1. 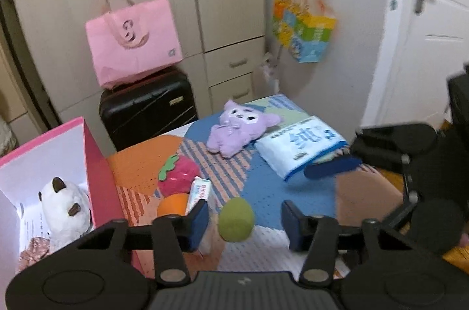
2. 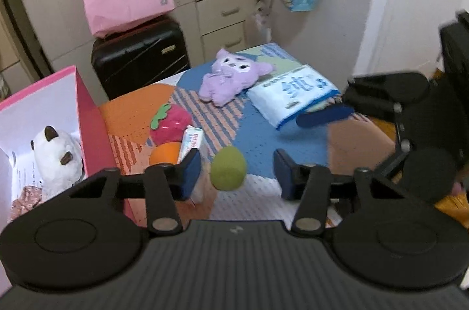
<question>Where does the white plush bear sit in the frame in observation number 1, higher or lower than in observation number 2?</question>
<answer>lower</answer>
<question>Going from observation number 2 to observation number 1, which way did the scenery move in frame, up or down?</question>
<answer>down</answer>
